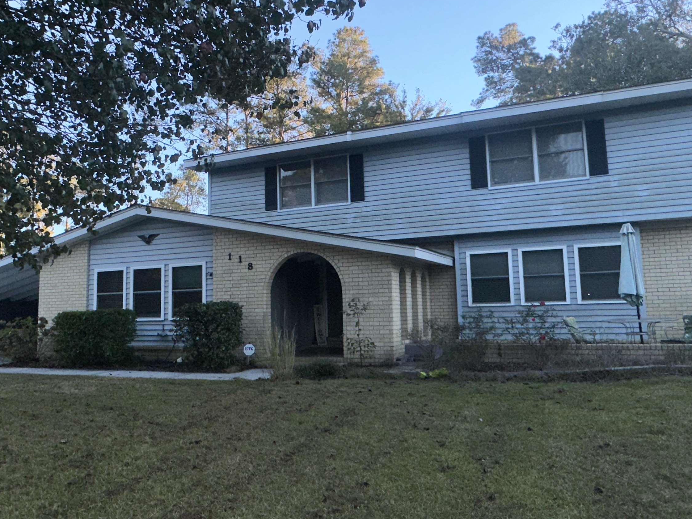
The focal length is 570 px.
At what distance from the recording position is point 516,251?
12.6 meters

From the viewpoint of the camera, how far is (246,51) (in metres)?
6.11

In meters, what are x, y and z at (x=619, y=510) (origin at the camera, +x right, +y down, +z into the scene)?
(1.76, 1.62, 3.74)

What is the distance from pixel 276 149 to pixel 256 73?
7822 mm

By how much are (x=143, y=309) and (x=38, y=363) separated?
2.45 metres

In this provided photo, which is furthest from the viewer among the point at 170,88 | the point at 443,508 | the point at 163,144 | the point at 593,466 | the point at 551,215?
the point at 551,215

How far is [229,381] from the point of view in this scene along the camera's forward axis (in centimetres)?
930

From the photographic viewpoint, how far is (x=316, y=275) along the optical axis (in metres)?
15.8

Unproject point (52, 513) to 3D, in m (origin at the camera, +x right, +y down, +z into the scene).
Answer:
(-1.90, 1.64, 3.66)

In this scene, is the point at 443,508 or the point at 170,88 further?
the point at 170,88

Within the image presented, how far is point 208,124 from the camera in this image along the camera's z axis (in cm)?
767

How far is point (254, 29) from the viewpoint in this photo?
5.92 metres

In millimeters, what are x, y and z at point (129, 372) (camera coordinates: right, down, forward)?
(-4188, 2169, 10912)

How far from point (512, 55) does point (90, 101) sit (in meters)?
27.6

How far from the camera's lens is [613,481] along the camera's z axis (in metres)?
4.25

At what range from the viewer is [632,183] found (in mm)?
11756

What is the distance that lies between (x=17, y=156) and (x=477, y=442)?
5.54m

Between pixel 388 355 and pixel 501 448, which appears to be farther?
pixel 388 355

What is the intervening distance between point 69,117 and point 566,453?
615 cm

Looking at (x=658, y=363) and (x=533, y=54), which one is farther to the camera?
(x=533, y=54)

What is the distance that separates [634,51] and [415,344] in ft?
50.3

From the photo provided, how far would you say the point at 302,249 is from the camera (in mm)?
11772

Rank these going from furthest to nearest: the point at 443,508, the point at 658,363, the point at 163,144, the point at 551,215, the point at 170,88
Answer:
the point at 551,215 → the point at 658,363 → the point at 163,144 → the point at 170,88 → the point at 443,508
